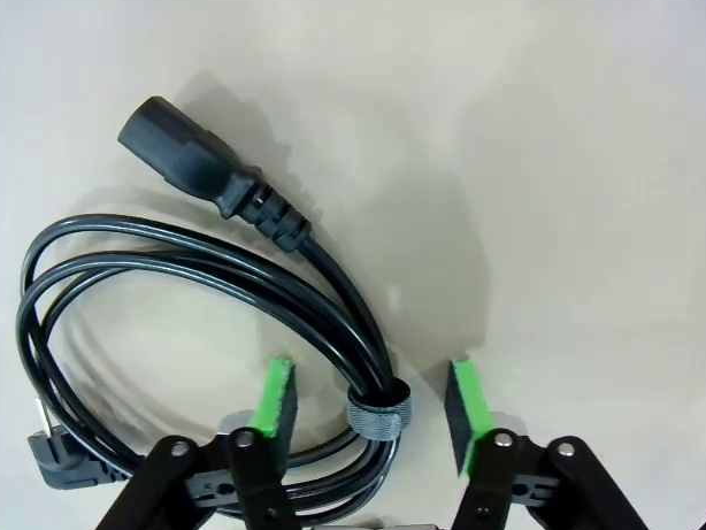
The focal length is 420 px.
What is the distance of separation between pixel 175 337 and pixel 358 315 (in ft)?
0.238

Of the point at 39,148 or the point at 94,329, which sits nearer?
the point at 39,148

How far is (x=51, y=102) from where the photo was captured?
0.402 ft

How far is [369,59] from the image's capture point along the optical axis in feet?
0.385

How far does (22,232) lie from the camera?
0.459 feet

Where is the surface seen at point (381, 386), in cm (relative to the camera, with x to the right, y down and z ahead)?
(1.0, 4.2, 13.9)

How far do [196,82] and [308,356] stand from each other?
0.104 meters

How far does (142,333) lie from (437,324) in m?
0.115

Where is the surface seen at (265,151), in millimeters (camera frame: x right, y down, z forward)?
(-28, -36, 128)

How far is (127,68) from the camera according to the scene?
11.9cm

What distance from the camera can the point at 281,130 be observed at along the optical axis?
0.125 metres

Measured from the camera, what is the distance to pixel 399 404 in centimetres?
13.4

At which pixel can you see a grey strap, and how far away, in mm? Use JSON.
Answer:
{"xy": [380, 411], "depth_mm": 133}

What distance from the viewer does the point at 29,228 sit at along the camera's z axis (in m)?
0.139

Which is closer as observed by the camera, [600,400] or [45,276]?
[45,276]

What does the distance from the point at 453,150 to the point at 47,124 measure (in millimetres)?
152

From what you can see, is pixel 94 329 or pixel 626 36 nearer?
pixel 626 36

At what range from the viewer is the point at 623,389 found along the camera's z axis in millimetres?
151
